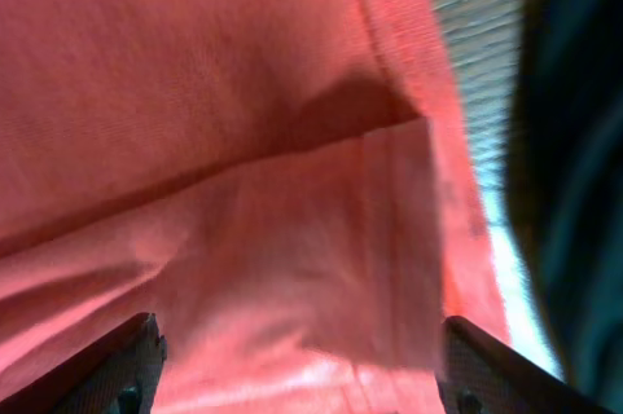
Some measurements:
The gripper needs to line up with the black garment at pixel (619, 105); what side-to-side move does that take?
68 millimeters to the right
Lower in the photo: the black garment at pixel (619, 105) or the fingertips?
The fingertips
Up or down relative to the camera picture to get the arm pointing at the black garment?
Up
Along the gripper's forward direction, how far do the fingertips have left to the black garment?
15 millimeters
